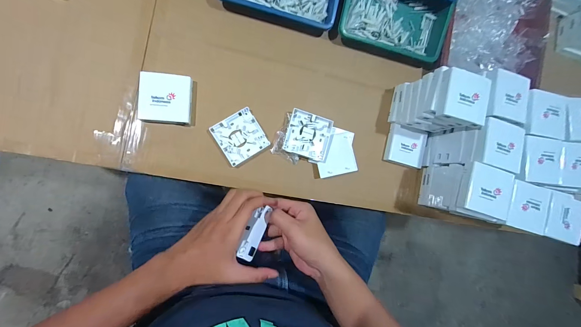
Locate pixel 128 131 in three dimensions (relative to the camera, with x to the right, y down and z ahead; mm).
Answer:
(-297, -58, 454)

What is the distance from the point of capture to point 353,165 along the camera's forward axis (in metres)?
0.53

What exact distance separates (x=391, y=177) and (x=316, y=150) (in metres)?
0.19

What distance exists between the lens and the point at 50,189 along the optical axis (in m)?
1.03

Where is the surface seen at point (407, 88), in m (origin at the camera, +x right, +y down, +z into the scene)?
(0.245, -0.158, 0.519)

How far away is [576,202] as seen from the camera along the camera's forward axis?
45.4 cm

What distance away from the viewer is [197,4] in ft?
1.59

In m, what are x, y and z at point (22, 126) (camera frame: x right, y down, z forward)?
(-0.452, -0.062, 0.419)

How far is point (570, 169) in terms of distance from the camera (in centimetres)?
46.9

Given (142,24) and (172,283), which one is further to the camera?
(142,24)

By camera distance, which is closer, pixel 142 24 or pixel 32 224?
pixel 142 24

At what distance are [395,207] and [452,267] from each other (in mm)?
1340

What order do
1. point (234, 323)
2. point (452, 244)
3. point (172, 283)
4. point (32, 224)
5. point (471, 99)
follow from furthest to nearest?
point (452, 244), point (32, 224), point (471, 99), point (172, 283), point (234, 323)

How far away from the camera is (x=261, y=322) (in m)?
0.30

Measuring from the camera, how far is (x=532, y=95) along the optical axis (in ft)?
1.48

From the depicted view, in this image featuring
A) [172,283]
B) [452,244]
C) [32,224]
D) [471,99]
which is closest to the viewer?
[172,283]

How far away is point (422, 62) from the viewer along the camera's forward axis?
1.847ft

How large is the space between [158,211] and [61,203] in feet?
3.12

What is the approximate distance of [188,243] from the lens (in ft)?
1.16

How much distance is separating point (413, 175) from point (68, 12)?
0.75 meters

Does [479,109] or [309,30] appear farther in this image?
[309,30]

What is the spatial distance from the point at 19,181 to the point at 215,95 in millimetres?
1049

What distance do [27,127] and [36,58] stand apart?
0.12 meters
